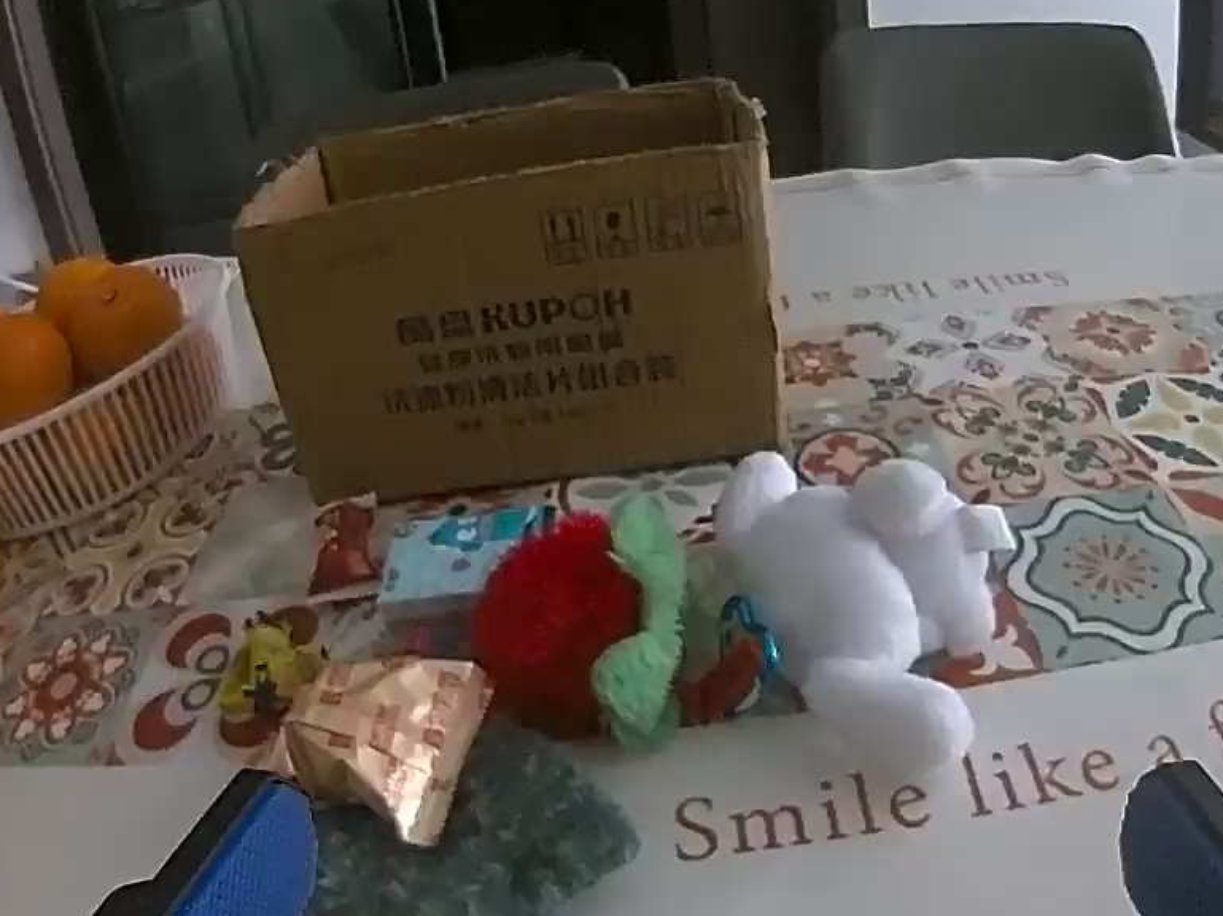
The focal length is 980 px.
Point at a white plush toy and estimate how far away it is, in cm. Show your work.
Location: (862, 576)
Edge pixels: (743, 583), (992, 636)
Span in pixels = sqrt((992 - 743)**2 + (636 - 583)**2) = 255 px
Physical span ~ 8.9 cm
Distance = focal length * physical span / span in pixels = 980 * 8.9 / 255 = 34.2 cm
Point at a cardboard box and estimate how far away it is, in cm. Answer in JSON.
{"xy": [501, 296], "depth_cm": 39.6}
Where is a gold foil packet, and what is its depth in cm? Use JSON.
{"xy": [377, 733], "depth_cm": 27.7}
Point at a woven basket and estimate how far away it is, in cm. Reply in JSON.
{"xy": [42, 476], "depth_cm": 44.5}
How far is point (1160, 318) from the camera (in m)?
0.547
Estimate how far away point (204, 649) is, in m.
0.382
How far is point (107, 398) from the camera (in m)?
0.453
